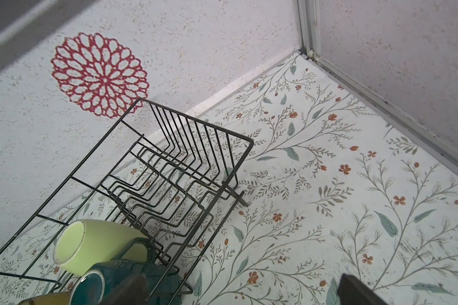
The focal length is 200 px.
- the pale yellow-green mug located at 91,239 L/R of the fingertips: left
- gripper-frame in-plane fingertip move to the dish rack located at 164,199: 6.5in left / 6.2in down
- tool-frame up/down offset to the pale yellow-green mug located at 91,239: 4.5in down
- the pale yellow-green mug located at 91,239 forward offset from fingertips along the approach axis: 5.8in
